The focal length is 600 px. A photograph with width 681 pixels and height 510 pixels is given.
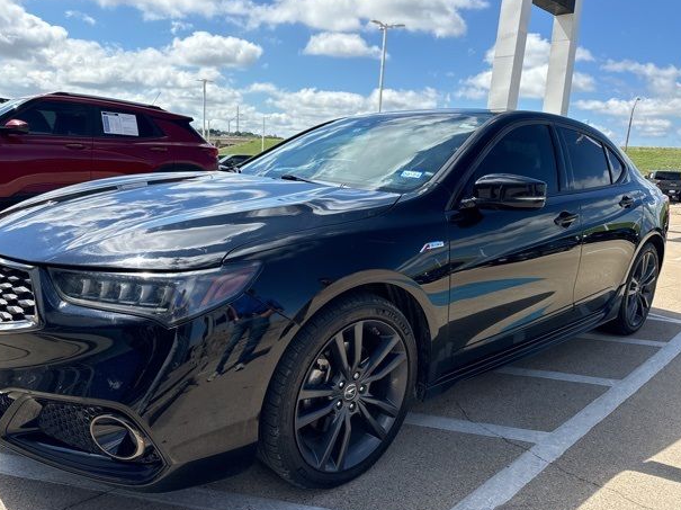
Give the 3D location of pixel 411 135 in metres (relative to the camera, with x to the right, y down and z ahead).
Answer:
(0.39, -0.66, 3.28)

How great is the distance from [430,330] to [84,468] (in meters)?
1.47

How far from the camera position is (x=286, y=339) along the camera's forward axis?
203cm

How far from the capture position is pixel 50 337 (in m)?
1.89

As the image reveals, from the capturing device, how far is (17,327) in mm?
1945

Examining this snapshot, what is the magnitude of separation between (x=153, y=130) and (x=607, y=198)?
588 cm

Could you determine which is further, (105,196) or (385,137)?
(385,137)

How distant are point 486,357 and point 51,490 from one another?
2.05m

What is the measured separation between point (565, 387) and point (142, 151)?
5.98m

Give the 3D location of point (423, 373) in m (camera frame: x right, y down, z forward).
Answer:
(0.38, 0.54, 2.73)

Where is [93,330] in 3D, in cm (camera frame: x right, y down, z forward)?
(-77, 24, 185)

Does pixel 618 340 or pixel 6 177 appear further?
pixel 6 177

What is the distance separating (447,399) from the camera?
337cm

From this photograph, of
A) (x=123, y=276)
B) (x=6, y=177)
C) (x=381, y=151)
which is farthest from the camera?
(x=6, y=177)

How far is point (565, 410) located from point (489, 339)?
732mm

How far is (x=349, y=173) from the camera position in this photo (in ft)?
10.2

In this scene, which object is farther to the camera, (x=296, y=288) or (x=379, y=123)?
(x=379, y=123)

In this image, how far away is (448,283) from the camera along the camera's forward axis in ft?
8.71

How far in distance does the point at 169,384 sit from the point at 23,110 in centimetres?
626

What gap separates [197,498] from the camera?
230 cm

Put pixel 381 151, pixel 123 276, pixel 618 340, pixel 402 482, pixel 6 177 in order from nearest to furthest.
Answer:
pixel 123 276, pixel 402 482, pixel 381 151, pixel 618 340, pixel 6 177

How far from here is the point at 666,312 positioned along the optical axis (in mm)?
5695

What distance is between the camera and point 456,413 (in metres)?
3.20
